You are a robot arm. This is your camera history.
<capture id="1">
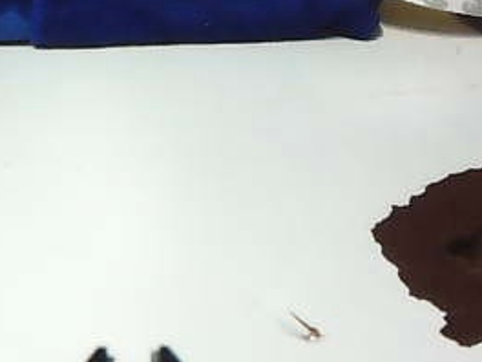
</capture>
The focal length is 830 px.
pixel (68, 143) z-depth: 28.4 cm
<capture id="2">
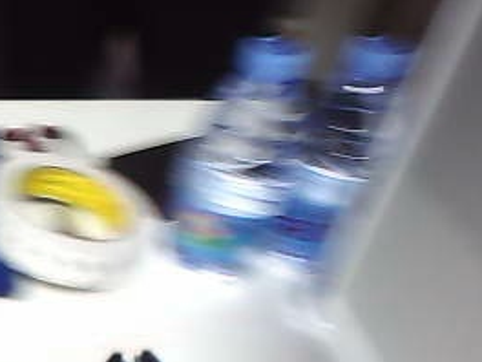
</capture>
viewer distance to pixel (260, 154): 53.6 cm
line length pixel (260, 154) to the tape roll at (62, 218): 13.2 cm
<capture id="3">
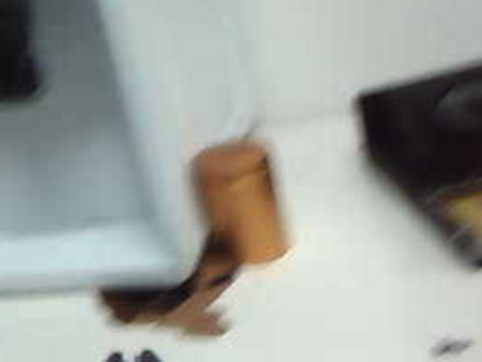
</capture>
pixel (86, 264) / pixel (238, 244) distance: 8.9 cm
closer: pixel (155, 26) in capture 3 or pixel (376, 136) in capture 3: Pixel (155, 26) in capture 3
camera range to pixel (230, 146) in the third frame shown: 47.0 cm
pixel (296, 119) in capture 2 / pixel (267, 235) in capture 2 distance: 8.6 cm
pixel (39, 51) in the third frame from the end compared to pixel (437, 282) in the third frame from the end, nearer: Pixel (437, 282) in the third frame from the end
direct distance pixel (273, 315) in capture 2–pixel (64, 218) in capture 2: 15.2 cm
